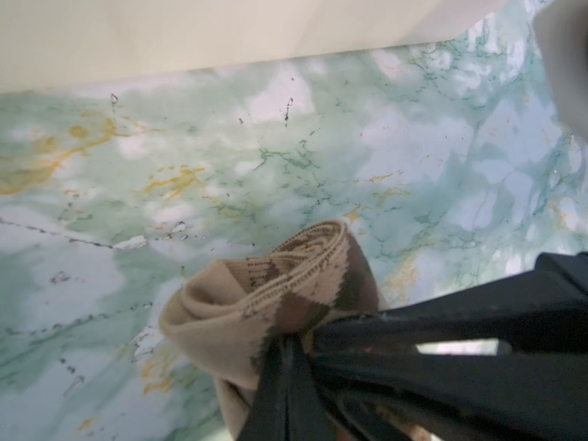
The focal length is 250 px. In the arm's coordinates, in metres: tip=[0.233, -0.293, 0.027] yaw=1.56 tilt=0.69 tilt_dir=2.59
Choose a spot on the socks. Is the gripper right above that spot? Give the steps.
Socks: pixel (221, 328)
Where the gripper would land: (263, 328)
Offset right in the image ≈ -0.025 m
Offset up in the image ≈ 0.015 m
Image right, in the arm's axes = (cos(yaw), sin(yaw)) = (cos(1.56), sin(1.56)) = (0.011, 1.000)
Image up, in the arm's axes = (-sin(yaw), cos(yaw)) = (-1.000, 0.011)
Move = offset right · image right + offset up · image up = -0.025 · (0.011, 1.000) + 0.015 · (-1.000, 0.011) = (-0.015, -0.025) m
New position = tip + move = (0.233, -0.293) + (-0.015, -0.025) = (0.218, -0.318) m
Distance to move = √((-0.015)² + (-0.025)²) = 0.029 m
Lined up (within 0.02 m)? 0.029 ≥ 0.02, so no
